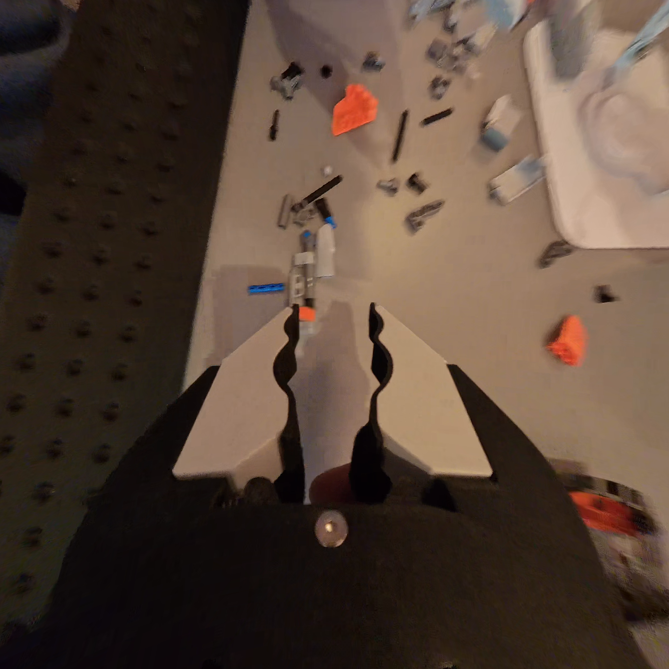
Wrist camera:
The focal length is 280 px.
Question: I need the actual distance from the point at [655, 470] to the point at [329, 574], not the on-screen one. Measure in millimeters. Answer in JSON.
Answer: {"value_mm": 335}

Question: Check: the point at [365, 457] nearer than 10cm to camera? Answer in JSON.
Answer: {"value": false}

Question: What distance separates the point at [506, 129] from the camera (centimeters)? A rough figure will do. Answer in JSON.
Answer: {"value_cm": 25}

